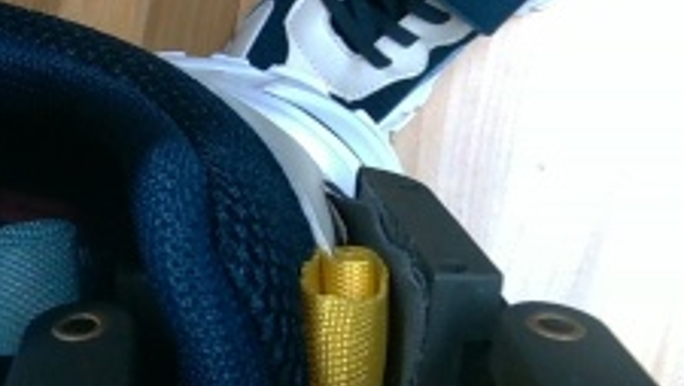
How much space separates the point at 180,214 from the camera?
3.13 inches

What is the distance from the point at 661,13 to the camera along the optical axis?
1.148ft

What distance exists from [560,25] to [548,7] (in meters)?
0.011

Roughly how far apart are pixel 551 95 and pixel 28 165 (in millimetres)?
298

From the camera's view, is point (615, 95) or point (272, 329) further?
point (615, 95)

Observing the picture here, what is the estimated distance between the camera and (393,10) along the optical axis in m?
0.279

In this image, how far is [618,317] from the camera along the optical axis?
13.58 inches

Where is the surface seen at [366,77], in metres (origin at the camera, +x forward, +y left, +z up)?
(0.293, -0.009, 0.049)

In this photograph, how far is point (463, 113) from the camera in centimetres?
35.0

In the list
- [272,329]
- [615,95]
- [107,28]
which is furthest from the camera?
[615,95]

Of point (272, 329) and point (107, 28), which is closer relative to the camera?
point (272, 329)

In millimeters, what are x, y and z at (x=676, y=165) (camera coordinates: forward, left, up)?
(347, -158, 12)

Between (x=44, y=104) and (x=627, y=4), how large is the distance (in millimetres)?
327

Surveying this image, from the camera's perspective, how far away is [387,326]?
92 mm

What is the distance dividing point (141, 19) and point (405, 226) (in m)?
0.106

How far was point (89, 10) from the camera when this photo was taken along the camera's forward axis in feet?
0.536

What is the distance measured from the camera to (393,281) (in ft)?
0.306

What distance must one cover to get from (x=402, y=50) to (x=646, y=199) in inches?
5.89

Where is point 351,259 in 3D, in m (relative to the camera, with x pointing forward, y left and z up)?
(0.092, -0.001, -0.009)

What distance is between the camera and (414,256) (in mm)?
91

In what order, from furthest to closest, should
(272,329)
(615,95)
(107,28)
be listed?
(615,95)
(107,28)
(272,329)

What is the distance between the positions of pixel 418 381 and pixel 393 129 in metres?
0.256

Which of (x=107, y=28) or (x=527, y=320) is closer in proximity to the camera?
(x=527, y=320)
